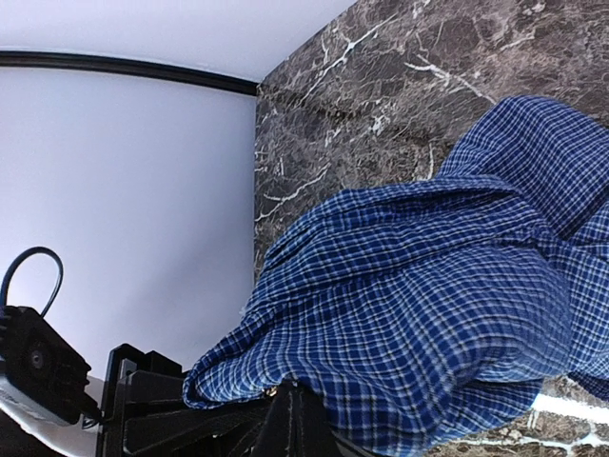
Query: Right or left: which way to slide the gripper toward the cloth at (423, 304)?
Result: Confirmed: right.
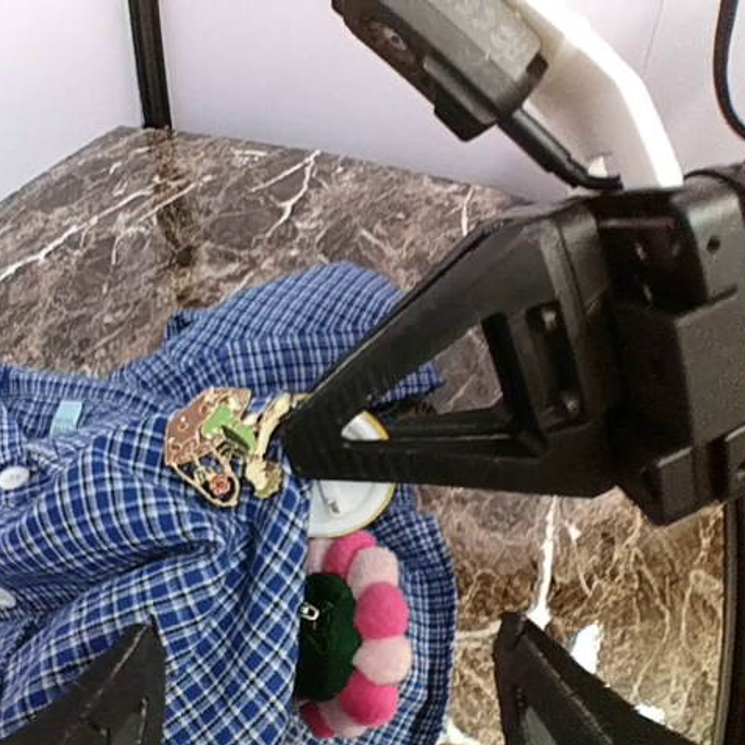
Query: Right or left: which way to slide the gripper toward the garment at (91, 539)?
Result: Confirmed: left.
